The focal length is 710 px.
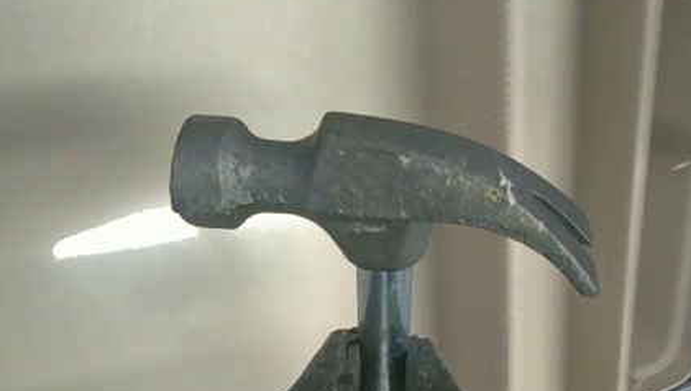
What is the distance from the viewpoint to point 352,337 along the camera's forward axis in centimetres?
13.5

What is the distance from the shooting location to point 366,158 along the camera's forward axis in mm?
111

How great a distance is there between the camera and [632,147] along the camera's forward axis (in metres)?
0.306

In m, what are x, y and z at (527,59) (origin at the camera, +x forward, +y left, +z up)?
(0.311, -0.080, 0.059)

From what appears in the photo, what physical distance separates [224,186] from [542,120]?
0.789 ft

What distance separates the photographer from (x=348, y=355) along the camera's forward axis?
4.87 inches

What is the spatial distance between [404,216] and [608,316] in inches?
10.40

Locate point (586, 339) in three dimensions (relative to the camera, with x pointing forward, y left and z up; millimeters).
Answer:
(363, -128, -76)

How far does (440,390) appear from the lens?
10.3cm

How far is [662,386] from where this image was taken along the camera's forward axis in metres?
0.472

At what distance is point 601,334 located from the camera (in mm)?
352

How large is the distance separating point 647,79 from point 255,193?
23.2 cm

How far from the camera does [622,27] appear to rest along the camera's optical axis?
29.6cm

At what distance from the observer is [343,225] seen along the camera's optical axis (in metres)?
0.119

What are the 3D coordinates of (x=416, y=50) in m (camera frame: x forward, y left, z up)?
(0.293, -0.029, 0.058)
